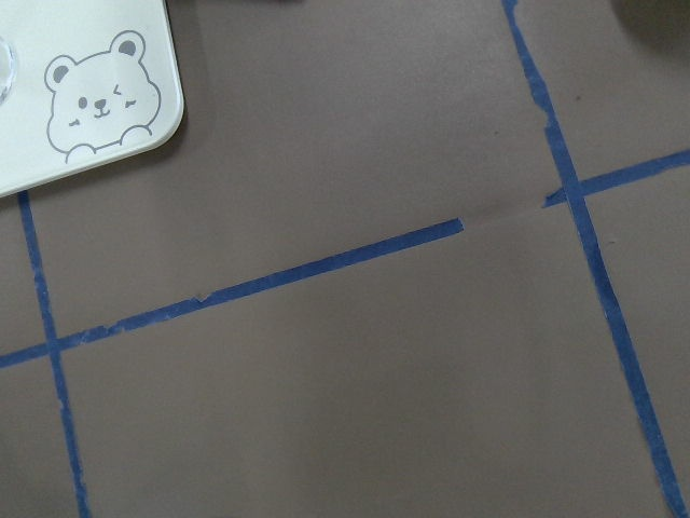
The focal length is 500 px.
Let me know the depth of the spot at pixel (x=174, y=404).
approx. 36.4 cm
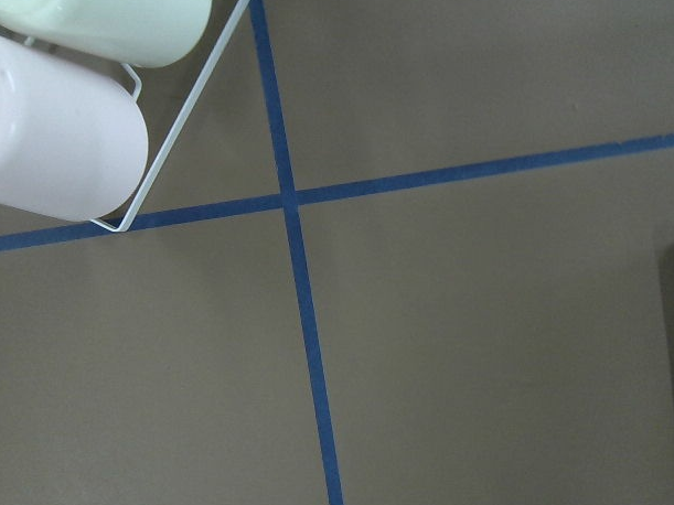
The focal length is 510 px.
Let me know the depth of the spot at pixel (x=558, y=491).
approx. 39.0 cm
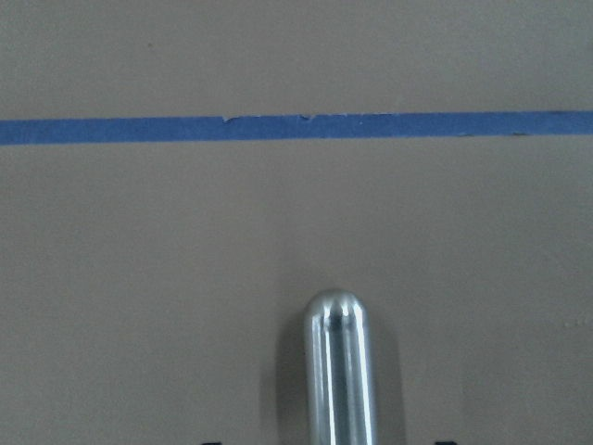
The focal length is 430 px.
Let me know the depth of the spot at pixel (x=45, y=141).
approx. 16.9 cm
